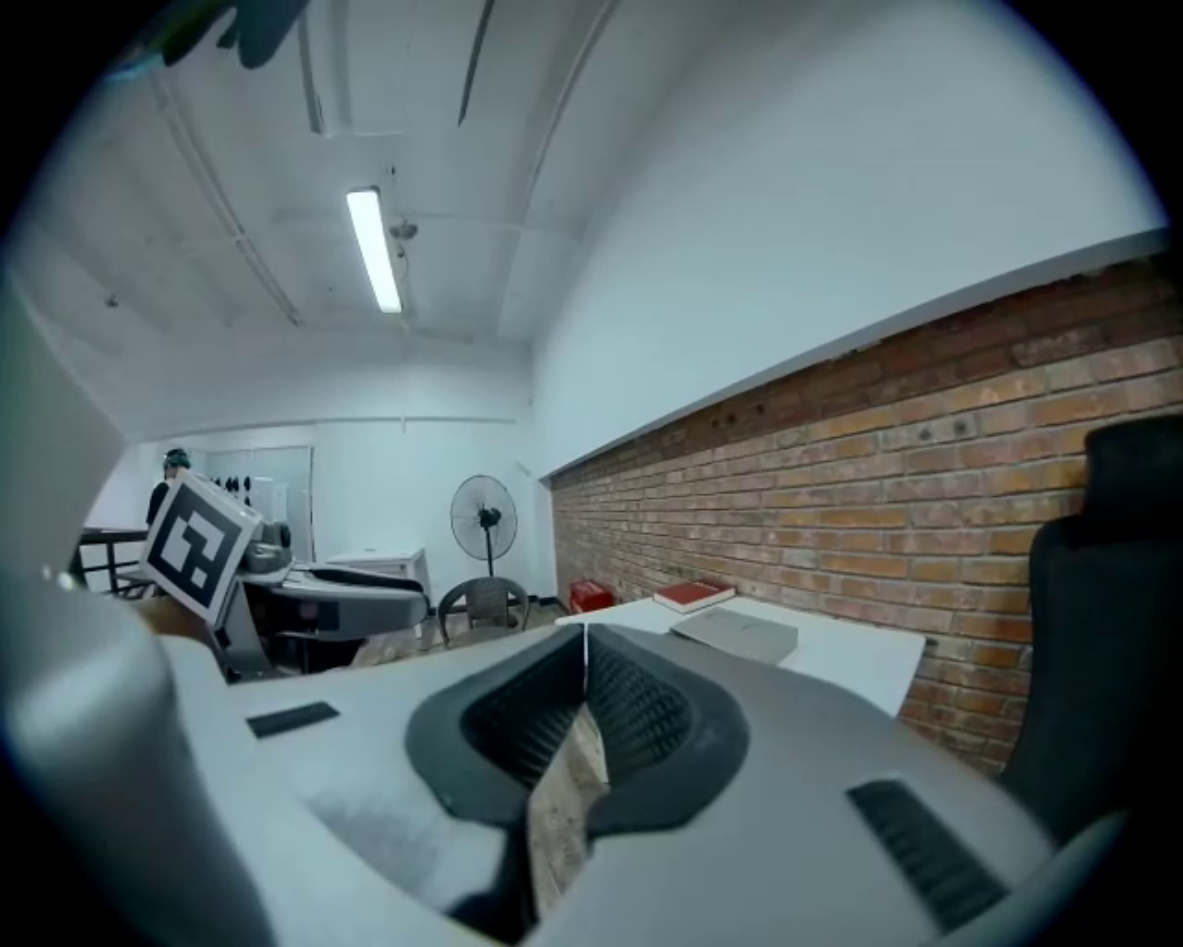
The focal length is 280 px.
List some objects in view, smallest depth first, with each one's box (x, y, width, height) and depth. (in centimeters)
1. red book: [652, 579, 84, 35]; 82.2 cm
2. gray chair: [438, 577, 93, 70]; 155.6 cm
3. black pedestal fan: [451, 475, 67, 100]; 235.3 cm

